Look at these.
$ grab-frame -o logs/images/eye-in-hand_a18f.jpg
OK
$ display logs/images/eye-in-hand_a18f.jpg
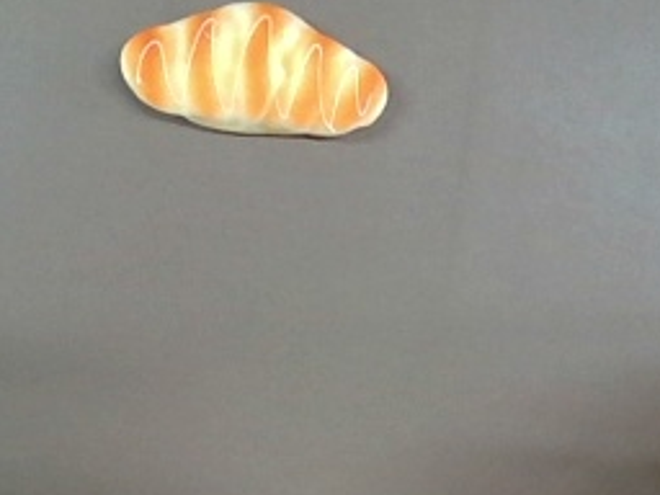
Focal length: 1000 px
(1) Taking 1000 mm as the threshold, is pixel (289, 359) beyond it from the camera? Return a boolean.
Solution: false
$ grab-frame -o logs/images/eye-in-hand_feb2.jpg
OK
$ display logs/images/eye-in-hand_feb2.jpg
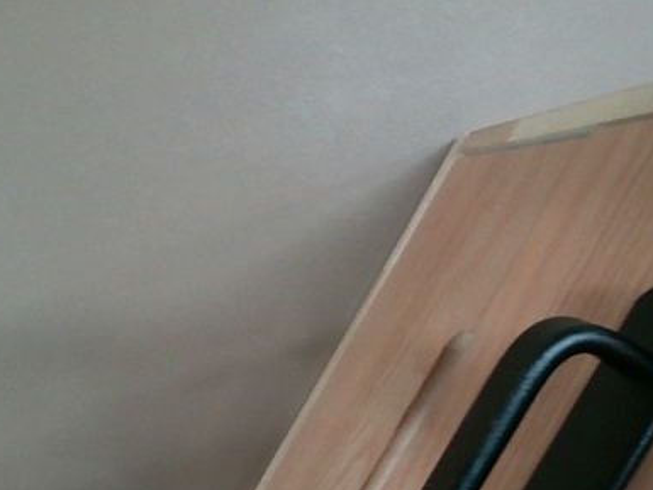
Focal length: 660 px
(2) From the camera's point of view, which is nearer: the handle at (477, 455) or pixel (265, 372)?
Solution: handle at (477, 455)
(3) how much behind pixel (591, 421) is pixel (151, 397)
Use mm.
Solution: 229
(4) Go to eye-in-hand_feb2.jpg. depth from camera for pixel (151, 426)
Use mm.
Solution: 389
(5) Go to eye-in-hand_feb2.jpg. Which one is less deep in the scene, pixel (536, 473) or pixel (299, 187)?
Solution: pixel (536, 473)
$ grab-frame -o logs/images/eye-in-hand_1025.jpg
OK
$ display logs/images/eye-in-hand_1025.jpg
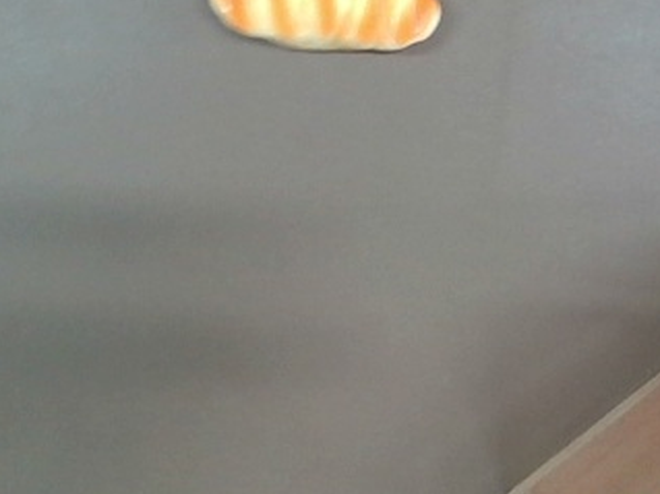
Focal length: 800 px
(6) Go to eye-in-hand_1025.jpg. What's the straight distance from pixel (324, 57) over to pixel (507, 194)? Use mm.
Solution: 146
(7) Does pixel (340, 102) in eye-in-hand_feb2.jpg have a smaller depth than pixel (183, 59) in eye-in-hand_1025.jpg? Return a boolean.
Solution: true
